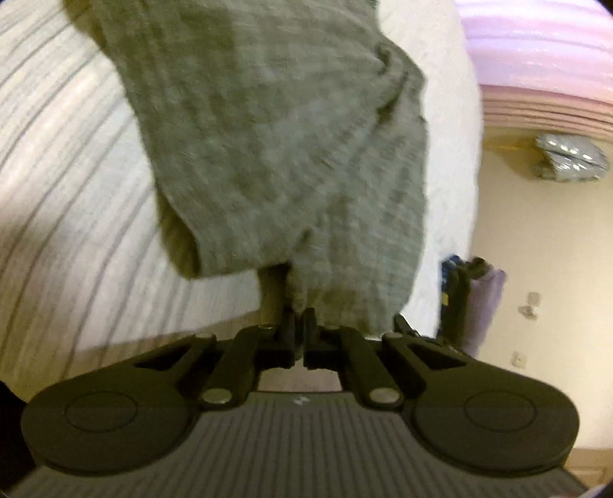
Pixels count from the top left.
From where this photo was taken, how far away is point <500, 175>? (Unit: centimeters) Maybe 179.0 cm.
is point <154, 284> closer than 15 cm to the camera yep
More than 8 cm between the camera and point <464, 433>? nope
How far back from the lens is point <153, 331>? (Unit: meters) Point <153, 331> sits about 0.092 m away.
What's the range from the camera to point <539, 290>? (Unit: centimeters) Roughly 134.0 cm.
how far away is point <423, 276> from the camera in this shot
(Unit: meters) The camera is 0.447 m from point <423, 276>.
